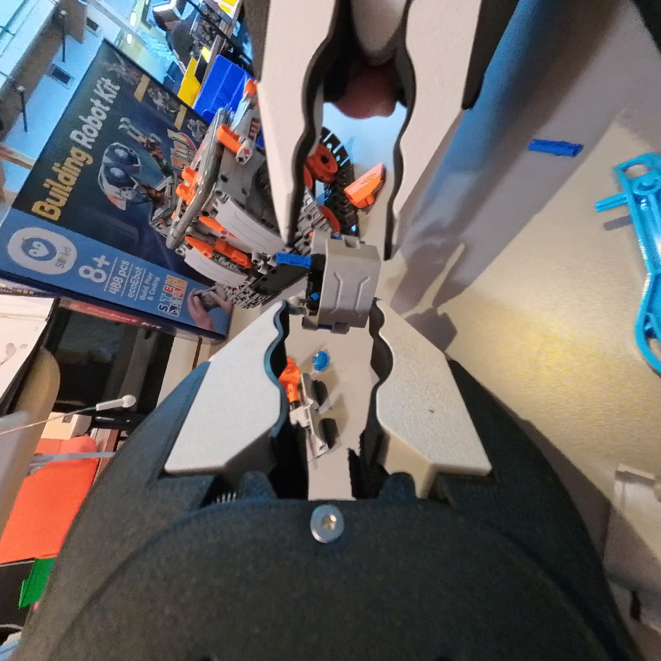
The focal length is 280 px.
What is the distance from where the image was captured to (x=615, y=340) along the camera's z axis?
10.6 cm

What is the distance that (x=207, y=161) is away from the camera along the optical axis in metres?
0.19

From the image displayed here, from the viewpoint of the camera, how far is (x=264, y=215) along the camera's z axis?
0.731ft

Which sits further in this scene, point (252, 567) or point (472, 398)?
point (472, 398)

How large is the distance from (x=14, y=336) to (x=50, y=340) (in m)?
1.10

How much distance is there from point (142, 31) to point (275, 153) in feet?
23.42

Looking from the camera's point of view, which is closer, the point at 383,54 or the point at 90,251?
the point at 383,54

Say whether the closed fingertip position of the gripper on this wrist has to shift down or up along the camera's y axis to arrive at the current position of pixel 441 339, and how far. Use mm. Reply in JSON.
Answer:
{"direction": "down", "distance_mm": 21}

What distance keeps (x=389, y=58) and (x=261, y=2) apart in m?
0.07

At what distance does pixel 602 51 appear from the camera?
137 mm

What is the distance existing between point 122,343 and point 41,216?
118.5 centimetres

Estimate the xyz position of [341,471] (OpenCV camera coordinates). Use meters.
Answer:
(0.007, 0.092, 0.182)

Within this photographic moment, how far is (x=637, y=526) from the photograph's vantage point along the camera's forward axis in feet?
0.29

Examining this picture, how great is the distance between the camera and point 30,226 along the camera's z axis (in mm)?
258

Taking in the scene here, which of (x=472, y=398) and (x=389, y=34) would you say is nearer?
(x=472, y=398)

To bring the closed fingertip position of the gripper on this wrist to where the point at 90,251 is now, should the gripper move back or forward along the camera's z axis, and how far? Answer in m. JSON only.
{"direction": "forward", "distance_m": 0.135}

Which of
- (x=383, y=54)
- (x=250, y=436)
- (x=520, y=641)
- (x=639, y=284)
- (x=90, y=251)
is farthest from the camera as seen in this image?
(x=90, y=251)

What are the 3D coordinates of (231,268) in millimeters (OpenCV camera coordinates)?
(-90, -56, 253)

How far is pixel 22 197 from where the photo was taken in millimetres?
257

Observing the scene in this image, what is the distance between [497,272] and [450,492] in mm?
126

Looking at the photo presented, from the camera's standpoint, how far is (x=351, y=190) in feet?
0.77

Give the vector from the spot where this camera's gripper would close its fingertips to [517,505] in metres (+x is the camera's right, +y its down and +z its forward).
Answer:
(0.037, 0.050, -0.097)

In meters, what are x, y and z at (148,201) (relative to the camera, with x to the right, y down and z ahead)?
(-0.220, -0.156, 0.335)

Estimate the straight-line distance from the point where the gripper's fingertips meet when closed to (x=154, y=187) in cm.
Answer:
33.4

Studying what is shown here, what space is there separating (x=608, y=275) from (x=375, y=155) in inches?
8.14

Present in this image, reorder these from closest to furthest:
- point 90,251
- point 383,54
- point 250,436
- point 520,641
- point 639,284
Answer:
point 520,641, point 250,436, point 639,284, point 383,54, point 90,251

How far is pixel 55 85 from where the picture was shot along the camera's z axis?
195.98 inches
